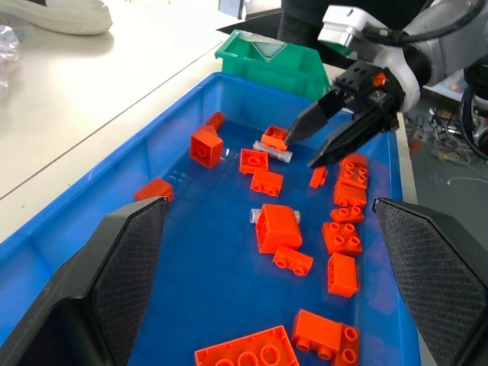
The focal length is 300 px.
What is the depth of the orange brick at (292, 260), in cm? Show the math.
True size ≈ 2.9 cm
Edges: (275, 253), (310, 268)
Size in pixels = √((310 - 275)² + (268 - 253)²) = 38 px
Distance = focal length · true size / size in pixels = 300 · 2.9 / 38 = 22.9 cm
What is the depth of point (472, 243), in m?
0.065
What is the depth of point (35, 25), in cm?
51.5
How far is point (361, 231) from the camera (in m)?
0.280
